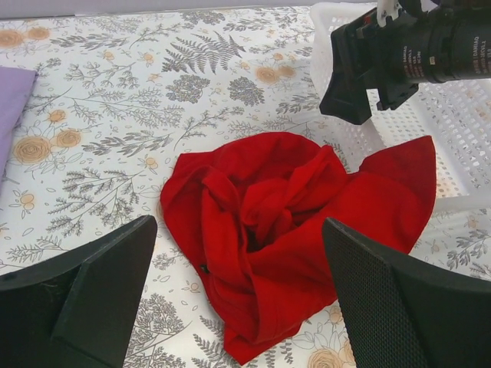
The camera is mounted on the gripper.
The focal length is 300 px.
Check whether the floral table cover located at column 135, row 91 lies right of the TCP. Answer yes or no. no
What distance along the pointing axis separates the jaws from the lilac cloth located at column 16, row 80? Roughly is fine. approx. 10 inches
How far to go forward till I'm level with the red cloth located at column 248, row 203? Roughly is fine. approx. 4 inches
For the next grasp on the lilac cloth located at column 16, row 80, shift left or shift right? left
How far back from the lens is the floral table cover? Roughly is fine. approx. 17 inches
